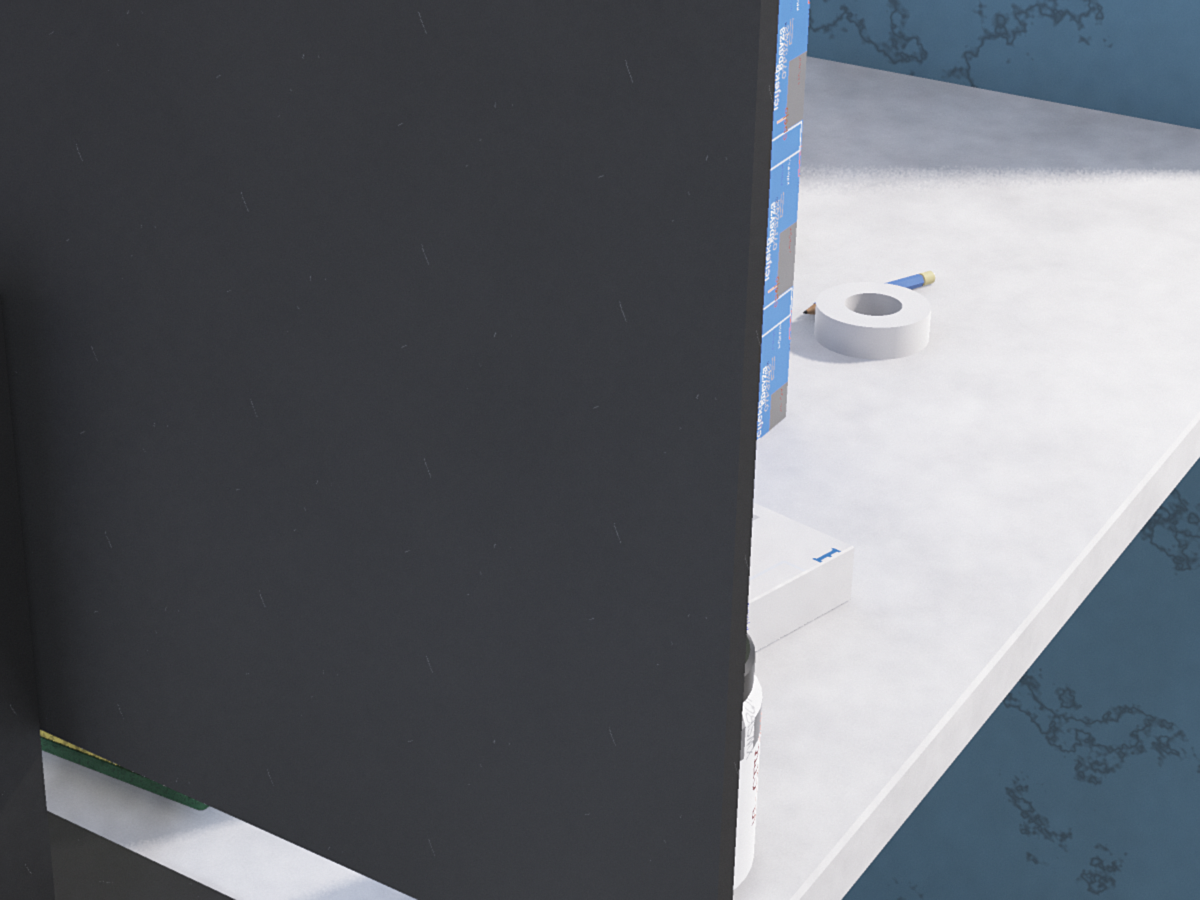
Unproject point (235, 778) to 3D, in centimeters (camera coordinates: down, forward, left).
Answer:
(9.8, 77.9, 10.9)

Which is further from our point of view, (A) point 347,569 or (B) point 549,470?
(A) point 347,569

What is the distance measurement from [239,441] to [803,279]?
0.817m

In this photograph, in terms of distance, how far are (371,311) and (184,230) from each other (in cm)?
6.5

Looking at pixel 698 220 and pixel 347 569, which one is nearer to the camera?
pixel 698 220

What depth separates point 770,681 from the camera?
1107 millimetres

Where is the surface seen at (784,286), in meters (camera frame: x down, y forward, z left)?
(-0.082, 1.295, -0.092)

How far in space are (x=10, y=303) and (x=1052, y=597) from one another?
1.897 ft

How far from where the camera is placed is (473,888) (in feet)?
2.410

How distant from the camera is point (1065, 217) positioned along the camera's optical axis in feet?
5.253

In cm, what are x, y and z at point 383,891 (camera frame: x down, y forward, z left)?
(16.4, 96.8, 8.1)

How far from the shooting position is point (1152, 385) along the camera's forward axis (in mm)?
1383

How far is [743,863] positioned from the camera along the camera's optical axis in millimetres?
964

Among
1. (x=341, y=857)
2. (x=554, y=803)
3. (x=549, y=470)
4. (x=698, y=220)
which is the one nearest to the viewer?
(x=698, y=220)

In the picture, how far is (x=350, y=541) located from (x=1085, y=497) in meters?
0.632

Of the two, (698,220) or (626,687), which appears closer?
(698,220)

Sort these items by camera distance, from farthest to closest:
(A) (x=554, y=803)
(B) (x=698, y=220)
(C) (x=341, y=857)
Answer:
(C) (x=341, y=857), (A) (x=554, y=803), (B) (x=698, y=220)

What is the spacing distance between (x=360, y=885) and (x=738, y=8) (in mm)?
488

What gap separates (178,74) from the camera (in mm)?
685

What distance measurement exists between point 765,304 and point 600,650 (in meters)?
0.625

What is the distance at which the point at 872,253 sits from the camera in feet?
5.060

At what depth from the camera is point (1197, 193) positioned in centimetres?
164.3

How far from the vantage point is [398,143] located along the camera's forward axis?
2.129ft
